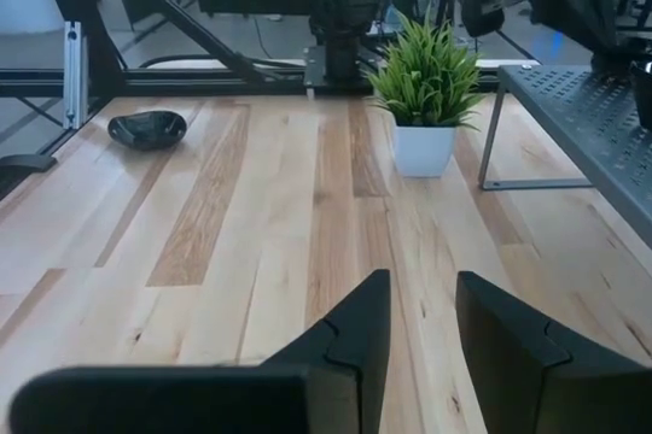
Quick check: width of the white pot @ (x=423, y=142)? Tell me briefly.
=> roughly 65 mm
So how far away from us is the plant in this picture? Tell me briefly.
=> About 386 mm.
If I'm looking through this camera, how far away is the white pot @ (x=423, y=142)? Tell me briefly.
=> Approximately 430 mm.
